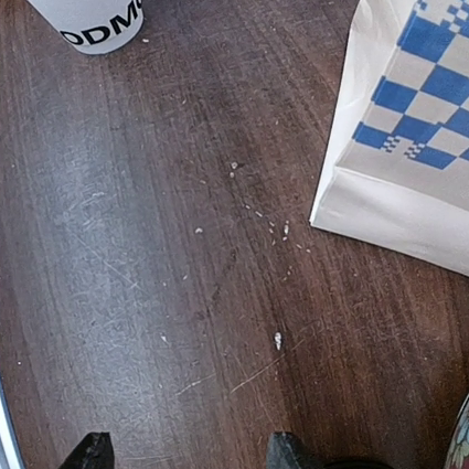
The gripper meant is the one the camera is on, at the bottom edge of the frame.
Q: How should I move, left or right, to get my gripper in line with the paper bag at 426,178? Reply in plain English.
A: Measured against the claw, the paper bag at 426,178 lies right.
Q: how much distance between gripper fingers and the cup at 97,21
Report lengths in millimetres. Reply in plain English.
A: From the fingertips, the distance to the cup at 97,21 comes to 243mm.
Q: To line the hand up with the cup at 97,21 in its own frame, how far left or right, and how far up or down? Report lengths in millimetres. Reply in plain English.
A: To center the cup at 97,21 on the tool axis, the gripper moves 58mm to the left and 142mm up.
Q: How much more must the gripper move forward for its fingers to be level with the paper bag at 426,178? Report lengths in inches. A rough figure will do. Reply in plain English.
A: The forward offset of the paper bag at 426,178 from the gripper's fingertips along the gripper's pointing direction is 2in.
